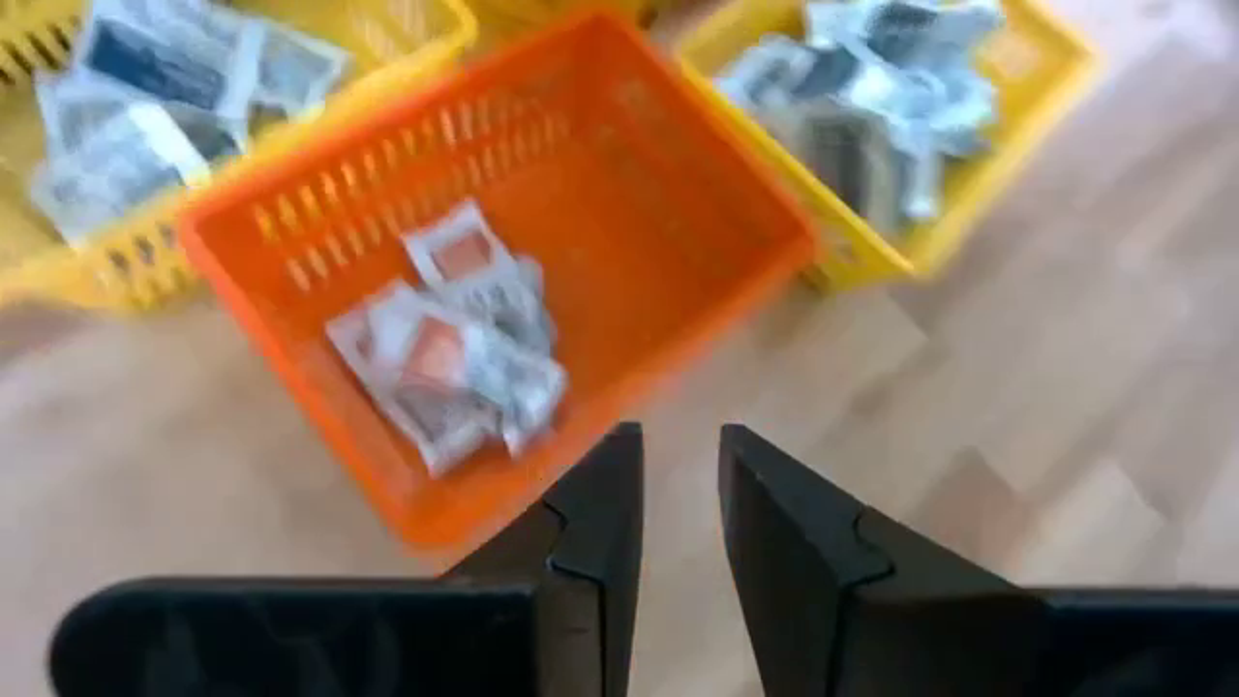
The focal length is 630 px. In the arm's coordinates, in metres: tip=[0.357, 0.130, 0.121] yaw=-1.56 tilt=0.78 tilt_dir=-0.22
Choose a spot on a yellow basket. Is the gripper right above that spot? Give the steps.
Yellow basket: pixel (1007, 117)
Spot straight below the gripper: (580, 538)
Offset right in the image ~ 0.172 m
Offset up in the image ~ 0.172 m
Image right, in the arm's axes = (cos(yaw), sin(yaw)) = (cos(-1.56), sin(-1.56)) = (0.011, -1.000)
Image up, in the arm's axes = (-sin(yaw), cos(yaw)) = (1.000, 0.011)
Move = offset right * image right + offset up * image up = 0.172 * (0.011, -1.000) + 0.172 * (1.000, 0.011) = (0.174, -0.170) m
New position = tip + move = (0.357, 0.130) + (0.174, -0.170) = (0.531, -0.040) m
Length of the move = sqrt(0.174**2 + (-0.170)**2) = 0.243 m
Lined up (within 0.02 m)? 0.243 >= 0.02, so no
